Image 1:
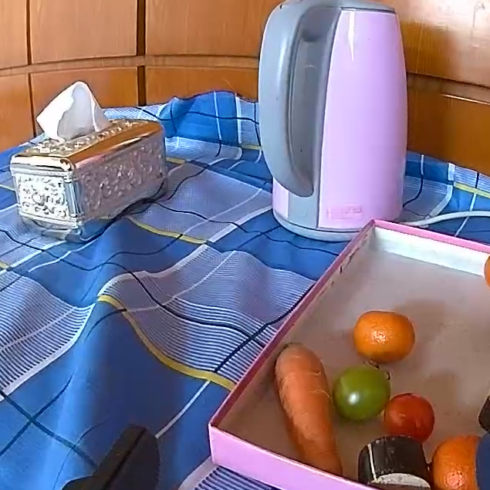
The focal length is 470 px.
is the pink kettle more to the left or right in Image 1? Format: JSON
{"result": "right"}

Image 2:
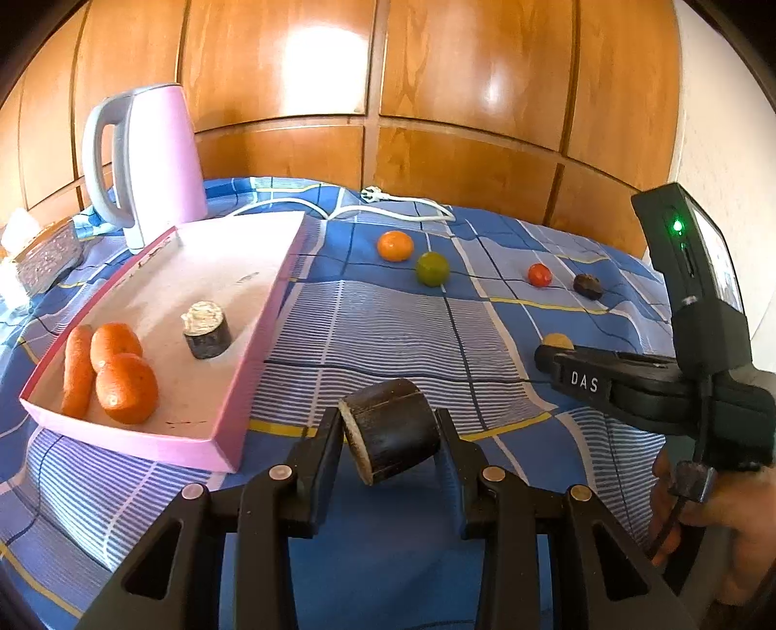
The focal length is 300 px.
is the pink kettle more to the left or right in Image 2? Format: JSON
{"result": "left"}

